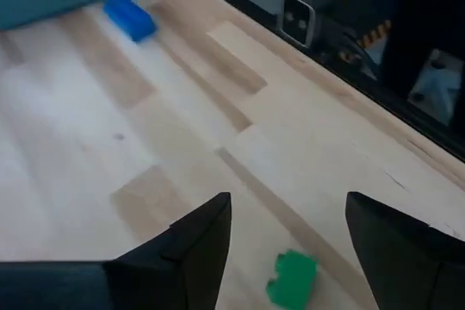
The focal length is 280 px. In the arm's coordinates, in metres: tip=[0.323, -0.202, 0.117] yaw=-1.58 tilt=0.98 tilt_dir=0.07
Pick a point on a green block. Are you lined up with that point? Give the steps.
Green block: at (292, 278)
Going straight down, the gripper lands at: (293, 261)
Error right in the image ~ -0.002 m
Error up in the image ~ -0.010 m
Image right, in the arm's axes = (cos(yaw), sin(yaw)) = (cos(-1.58), sin(-1.58)) = (-0.009, -1.000)
Image up, in the arm's axes = (-sin(yaw), cos(yaw)) = (1.000, -0.009)
Move = error right * image right + error up * image up = -0.002 * (-0.009, -1.000) + (-0.010) * (1.000, -0.009) = (-0.010, 0.002) m
Goal = tip + move = (0.323, -0.202) + (-0.010, 0.002) = (0.313, -0.200) m
Length of the move = sqrt((-0.010)**2 + 0.002**2) = 0.010 m
Lined up (within 0.02 m)? 0.010 < 0.02, so yes
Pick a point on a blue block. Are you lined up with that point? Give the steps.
Blue block: at (129, 20)
Going straight down, the gripper lands at: (293, 261)
Error right in the image ~ -0.172 m
Error up in the image ~ 0.270 m
Image right, in the arm's axes = (cos(yaw), sin(yaw)) = (cos(-1.58), sin(-1.58)) = (-0.009, -1.000)
Image up, in the arm's axes = (-sin(yaw), cos(yaw)) = (1.000, -0.009)
Move = error right * image right + error up * image up = -0.172 * (-0.009, -1.000) + 0.270 * (1.000, -0.009) = (0.272, 0.170) m
Goal = tip + move = (0.323, -0.202) + (0.272, 0.170) = (0.595, -0.032) m
Length of the move = sqrt(0.272**2 + 0.170**2) = 0.321 m
Lined up (within 0.02 m)? 0.321 >= 0.02, so no
